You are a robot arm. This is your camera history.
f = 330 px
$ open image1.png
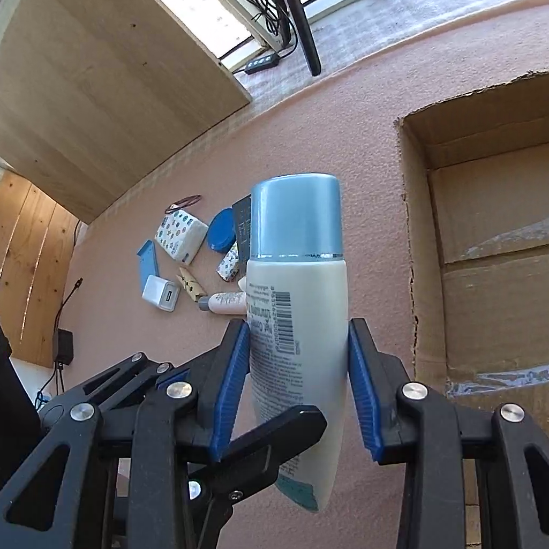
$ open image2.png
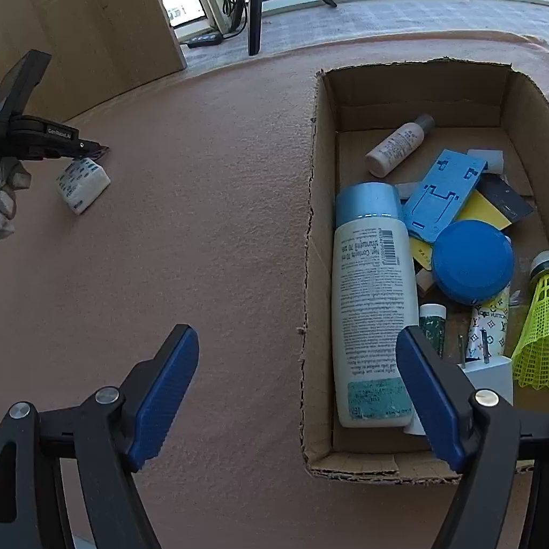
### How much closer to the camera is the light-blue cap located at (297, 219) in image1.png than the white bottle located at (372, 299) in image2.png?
56 mm.

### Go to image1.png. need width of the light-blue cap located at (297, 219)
About 31 mm.

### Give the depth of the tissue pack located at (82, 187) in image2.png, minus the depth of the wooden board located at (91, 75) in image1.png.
-97 mm.

